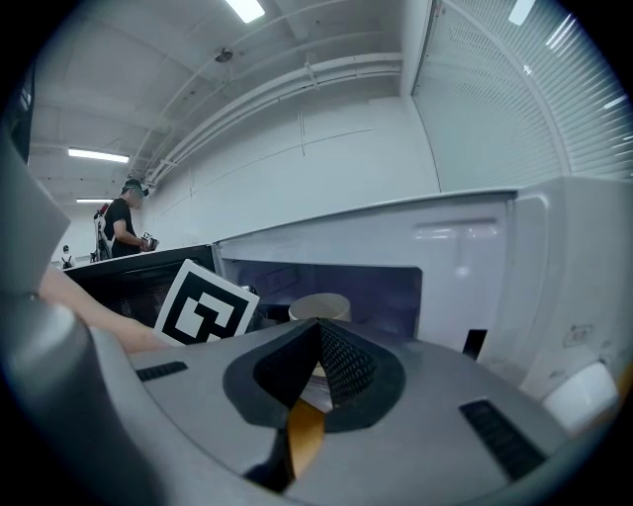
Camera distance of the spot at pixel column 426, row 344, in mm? 61 mm
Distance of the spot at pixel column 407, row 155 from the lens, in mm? 1380 mm
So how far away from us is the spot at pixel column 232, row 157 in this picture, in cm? 210.2 cm
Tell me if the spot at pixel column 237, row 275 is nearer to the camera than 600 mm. yes
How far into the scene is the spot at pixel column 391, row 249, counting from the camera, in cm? 7.4 cm
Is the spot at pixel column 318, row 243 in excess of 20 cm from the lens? no
